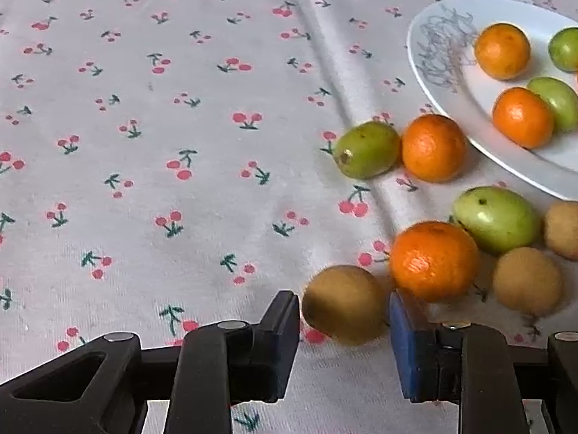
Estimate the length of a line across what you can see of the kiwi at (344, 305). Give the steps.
True size ≈ 2.7 cm
Endpoints: (342, 344), (347, 265)
Size in the image = √((347 - 342)² + (344 - 265)²) = 79 px
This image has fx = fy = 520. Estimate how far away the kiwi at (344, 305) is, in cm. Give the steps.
Distance from the camera = focal length · true size / size in the image = 520 · 2.7 / 79 = 17.8 cm
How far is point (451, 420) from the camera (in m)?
0.16
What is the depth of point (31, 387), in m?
0.07
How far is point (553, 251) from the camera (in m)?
0.22
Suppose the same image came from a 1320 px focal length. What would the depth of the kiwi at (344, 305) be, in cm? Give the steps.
Distance from the camera = focal length · true size / size in the image = 1320 · 2.7 / 79 = 45.1 cm
